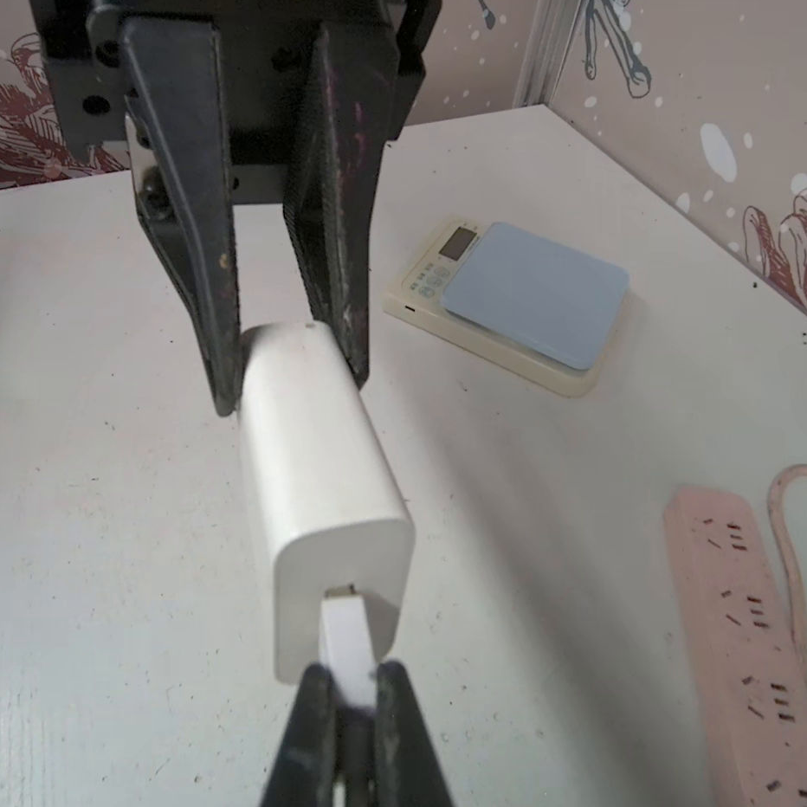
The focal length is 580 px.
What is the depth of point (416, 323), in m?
0.481
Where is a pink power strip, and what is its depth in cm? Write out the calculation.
Pixel: (770, 759)
Opposite edges: (700, 705), (803, 675)
Span in pixels = √((803 − 700)² + (705 − 675)²) = 107 px
Real span ≈ 5.3 cm
Distance = focal length × real span / span in pixels = 580 × 5.3 / 107 = 28.7 cm
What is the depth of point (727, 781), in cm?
27.4
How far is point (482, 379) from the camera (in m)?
0.452
